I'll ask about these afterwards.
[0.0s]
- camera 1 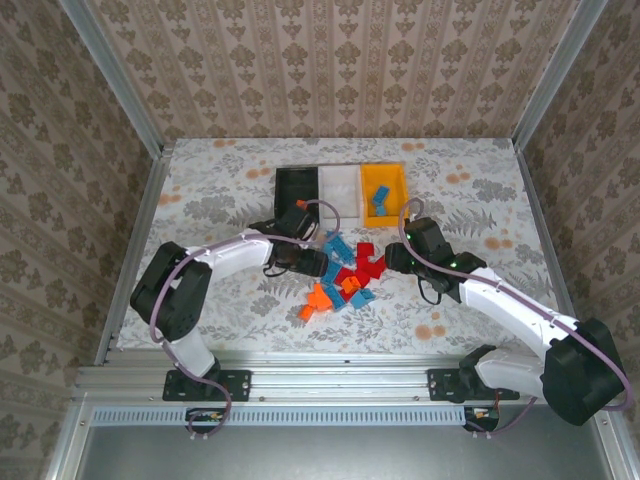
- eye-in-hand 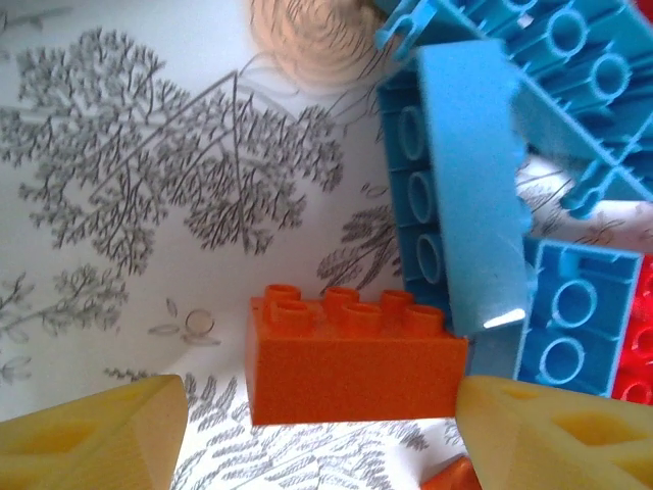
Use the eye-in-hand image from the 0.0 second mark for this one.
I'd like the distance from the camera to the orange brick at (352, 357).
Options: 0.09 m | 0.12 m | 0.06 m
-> 0.09 m
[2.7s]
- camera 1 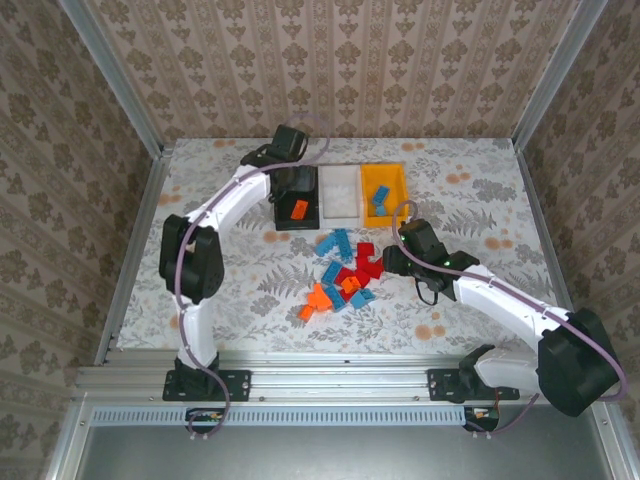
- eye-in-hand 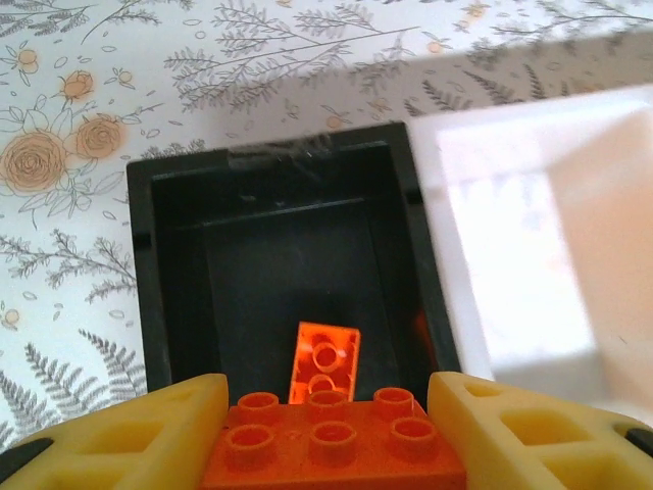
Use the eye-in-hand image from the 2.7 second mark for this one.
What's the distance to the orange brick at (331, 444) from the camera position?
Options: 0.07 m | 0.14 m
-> 0.07 m
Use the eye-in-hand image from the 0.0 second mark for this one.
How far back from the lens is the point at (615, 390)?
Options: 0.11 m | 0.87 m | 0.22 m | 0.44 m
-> 0.11 m
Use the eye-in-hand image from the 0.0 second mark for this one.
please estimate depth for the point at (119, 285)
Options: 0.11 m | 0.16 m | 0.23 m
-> 0.11 m
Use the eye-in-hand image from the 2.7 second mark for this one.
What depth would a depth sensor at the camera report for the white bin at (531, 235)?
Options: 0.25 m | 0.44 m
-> 0.25 m
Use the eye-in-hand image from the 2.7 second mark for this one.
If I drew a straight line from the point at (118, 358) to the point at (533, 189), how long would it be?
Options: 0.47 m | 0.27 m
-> 0.27 m
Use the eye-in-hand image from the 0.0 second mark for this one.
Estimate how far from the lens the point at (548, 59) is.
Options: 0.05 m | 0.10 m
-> 0.10 m
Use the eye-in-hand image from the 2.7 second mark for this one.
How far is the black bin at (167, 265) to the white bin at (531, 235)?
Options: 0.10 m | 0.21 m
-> 0.21 m
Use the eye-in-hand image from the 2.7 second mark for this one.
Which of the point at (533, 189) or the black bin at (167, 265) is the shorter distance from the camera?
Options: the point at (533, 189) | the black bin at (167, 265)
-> the black bin at (167, 265)
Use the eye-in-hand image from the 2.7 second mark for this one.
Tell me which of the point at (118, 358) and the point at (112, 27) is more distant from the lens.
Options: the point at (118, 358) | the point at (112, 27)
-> the point at (112, 27)
